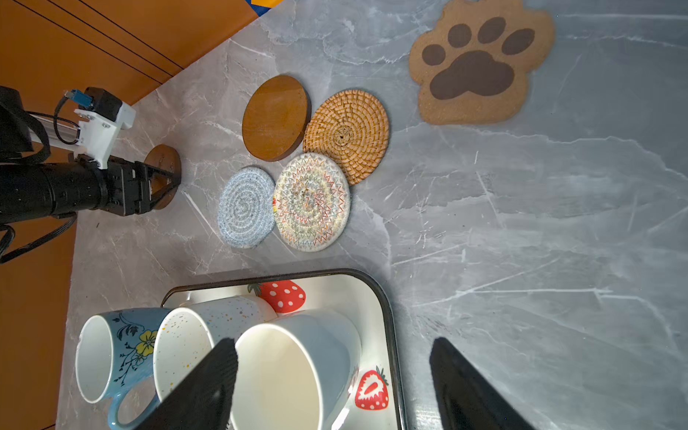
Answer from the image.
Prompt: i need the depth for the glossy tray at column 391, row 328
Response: approximately 22.4 cm

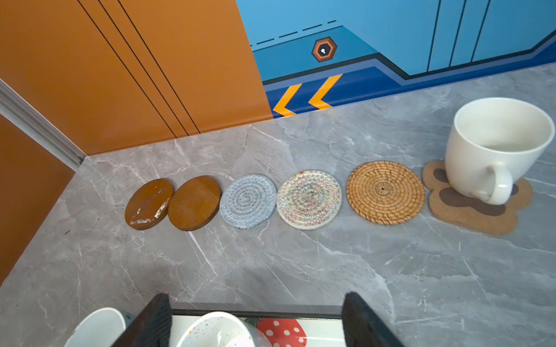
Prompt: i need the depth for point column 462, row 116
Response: approximately 31.4 cm

